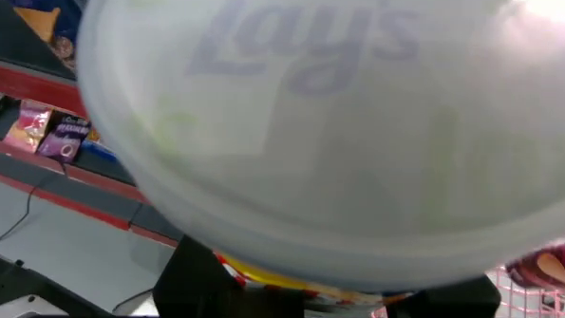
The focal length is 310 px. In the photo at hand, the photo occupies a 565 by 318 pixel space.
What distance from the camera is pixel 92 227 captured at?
1.204 m

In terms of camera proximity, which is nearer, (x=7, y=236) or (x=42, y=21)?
(x=42, y=21)

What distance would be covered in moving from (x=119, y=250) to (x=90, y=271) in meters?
0.122

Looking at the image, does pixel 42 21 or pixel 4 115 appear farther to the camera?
pixel 4 115

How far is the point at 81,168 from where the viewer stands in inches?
31.01

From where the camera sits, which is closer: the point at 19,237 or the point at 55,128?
the point at 55,128

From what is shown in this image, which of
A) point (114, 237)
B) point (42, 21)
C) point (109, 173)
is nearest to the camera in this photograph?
point (42, 21)

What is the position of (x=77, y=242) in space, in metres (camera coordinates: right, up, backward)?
(-0.785, -0.320, -1.187)

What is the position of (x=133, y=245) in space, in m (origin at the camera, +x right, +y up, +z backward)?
(-0.558, -0.324, -1.164)

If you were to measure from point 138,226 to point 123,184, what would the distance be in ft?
1.462

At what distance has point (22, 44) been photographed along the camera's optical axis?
1.300 feet

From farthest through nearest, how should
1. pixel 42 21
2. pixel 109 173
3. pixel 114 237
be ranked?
pixel 114 237 → pixel 109 173 → pixel 42 21

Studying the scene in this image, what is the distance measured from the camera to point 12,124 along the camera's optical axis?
0.894 metres

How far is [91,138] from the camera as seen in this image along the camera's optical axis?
799 millimetres

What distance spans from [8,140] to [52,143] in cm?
15.1

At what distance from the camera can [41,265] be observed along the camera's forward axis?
3.862ft

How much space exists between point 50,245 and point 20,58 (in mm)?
1093

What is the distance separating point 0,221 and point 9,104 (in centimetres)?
64.4

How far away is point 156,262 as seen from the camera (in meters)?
1.133

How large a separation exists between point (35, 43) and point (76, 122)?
0.505 meters

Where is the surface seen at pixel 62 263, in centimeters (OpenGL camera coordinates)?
(-82.6, -39.2, -116.3)

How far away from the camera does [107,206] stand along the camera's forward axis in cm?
117.0

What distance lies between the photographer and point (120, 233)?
118.5 cm
